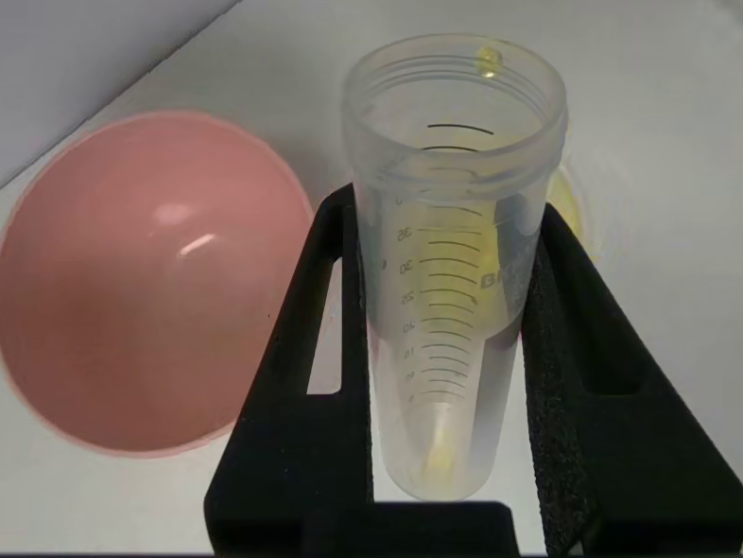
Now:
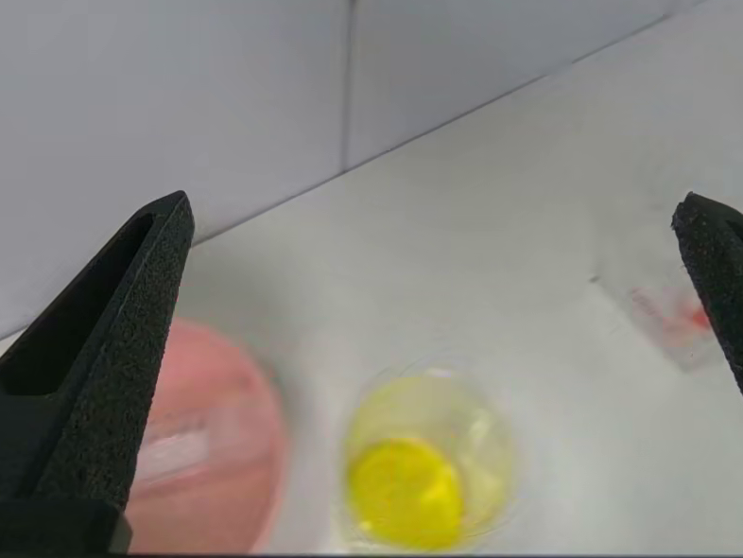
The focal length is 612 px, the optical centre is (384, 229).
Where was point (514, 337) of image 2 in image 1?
[598, 75]
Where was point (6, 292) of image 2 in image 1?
[18, 109]
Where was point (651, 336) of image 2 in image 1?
out of view
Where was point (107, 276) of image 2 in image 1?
on the gripper
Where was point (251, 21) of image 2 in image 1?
out of view
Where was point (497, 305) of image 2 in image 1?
[575, 39]
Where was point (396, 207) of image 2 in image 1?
out of view
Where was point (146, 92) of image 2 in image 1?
out of view
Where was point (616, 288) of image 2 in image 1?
out of view
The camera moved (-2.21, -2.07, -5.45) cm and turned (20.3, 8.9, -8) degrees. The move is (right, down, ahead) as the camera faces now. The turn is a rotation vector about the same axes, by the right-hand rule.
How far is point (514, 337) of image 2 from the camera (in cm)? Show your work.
In image 1: (598, 75)
Lens distortion: small
Corrected for the turn = (598, 75) rotated by (-20.3, -8.9, 8) degrees = (496, 320)
Shift in x = 496 - 514 = -18 px
Pixels from centre = 496 - 384 = 112 px
Depth = (focal length * move right - pixels from centre * move ahead) / shift = (612 * (-2.21) - 112 * (-5.45)) / (-18) = (-1352.52 - (-610.4)) / (-18) = -742.12 / (-18) = 41.2 cm
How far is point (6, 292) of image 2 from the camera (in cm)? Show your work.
In image 1: (18, 109)
Lens distortion: small
Corrected for the turn = (18, 109) rotated by (-20.3, -8.9, 8) degrees = (-108, 265)
Shift in x = -108 - 6 = -114 px
Pixels from centre = -108 - 384 = -492 px
Depth = (focal length * move right - pixels from centre * move ahead) / shift = (612 * (-2.21) - (-492) * (-5.45)) / (-114) = (-1352.52 - 2681.4) / (-114) = -4033.92 / (-114) = 35.4 cm
